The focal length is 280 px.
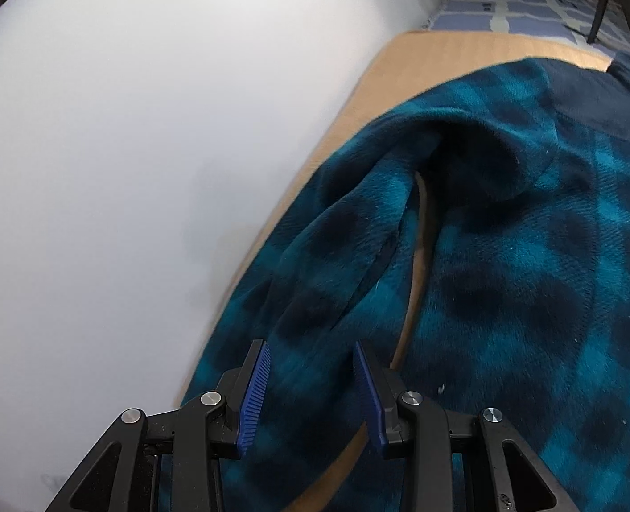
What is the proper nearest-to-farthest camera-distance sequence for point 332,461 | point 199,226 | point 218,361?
point 332,461 < point 218,361 < point 199,226

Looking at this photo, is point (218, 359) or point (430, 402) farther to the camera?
point (218, 359)

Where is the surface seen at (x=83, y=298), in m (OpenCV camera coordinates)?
(-0.196, 0.031, 0.167)

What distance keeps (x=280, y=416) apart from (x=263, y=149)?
0.231 metres

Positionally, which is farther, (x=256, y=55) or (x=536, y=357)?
(x=256, y=55)

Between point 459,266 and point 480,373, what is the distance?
53 millimetres

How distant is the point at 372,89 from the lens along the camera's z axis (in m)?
0.236

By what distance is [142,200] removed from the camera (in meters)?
0.188

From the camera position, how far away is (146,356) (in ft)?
0.728

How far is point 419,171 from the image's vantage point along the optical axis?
14.8cm

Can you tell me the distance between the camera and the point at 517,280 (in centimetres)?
10.1

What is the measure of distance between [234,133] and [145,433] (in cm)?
23.9

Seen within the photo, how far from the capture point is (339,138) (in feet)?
0.755

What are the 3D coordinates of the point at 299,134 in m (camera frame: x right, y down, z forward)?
(-0.016, -0.132, 0.275)

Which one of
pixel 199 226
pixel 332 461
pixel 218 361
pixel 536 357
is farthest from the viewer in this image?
pixel 199 226

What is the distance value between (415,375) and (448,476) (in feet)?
0.241

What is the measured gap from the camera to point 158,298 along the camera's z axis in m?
0.220

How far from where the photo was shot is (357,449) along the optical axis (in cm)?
11.1

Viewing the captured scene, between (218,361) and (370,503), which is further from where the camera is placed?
(218,361)

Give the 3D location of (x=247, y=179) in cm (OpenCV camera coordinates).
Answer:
(-6.5, -7.4, 25.1)

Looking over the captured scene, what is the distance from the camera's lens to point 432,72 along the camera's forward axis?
20.2 centimetres

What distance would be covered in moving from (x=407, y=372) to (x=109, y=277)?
231 millimetres

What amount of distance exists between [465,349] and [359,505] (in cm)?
9.4
